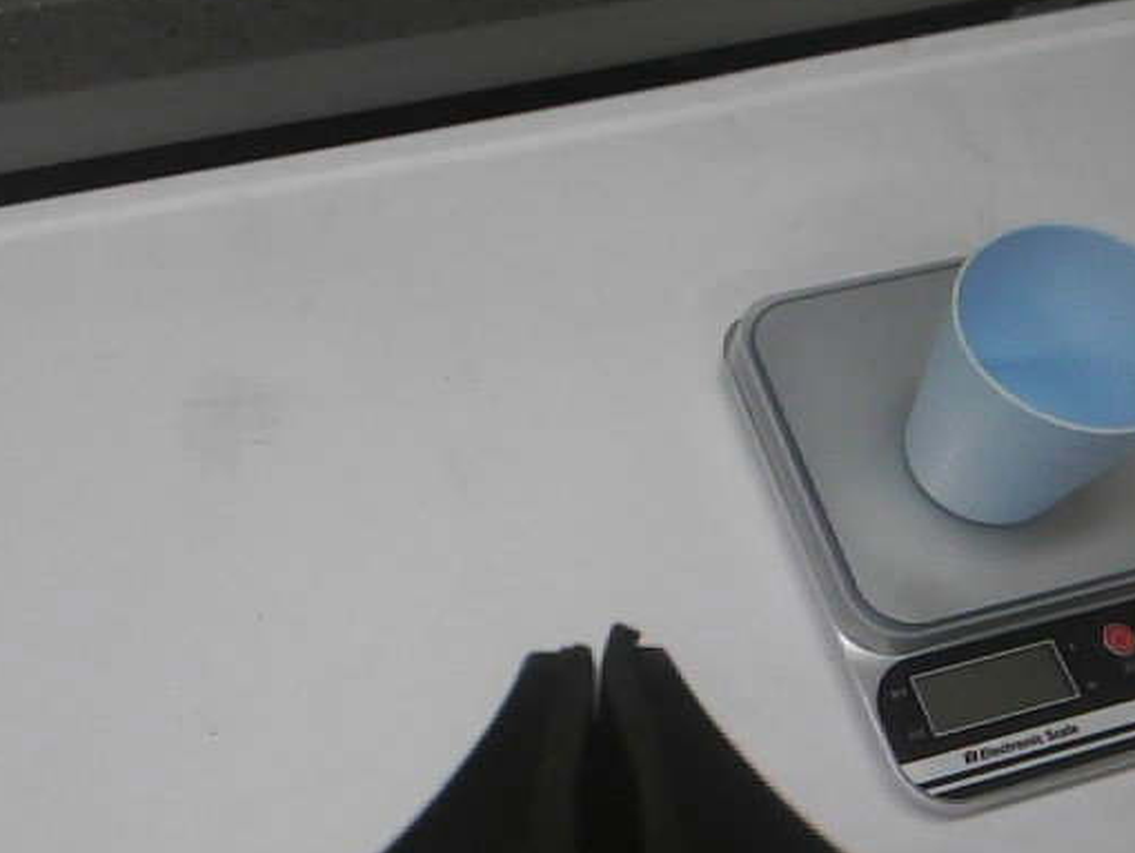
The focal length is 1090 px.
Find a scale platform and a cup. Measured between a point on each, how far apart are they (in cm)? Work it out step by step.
Scale platform: pixel (1073, 642), depth ≈ 38.1 cm
Cup: pixel (1069, 346), depth ≈ 36.3 cm
Offset across the image ≈ 10.1 cm
Depth offset = 38.1 − 36.3 = 1.8 cm
Total distance = √(offset across the image² + depth offset²) = √(10.1² + 1.8²) = 10.3 cm
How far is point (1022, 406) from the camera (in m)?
0.306
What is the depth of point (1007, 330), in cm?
36.8
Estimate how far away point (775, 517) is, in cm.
42.2
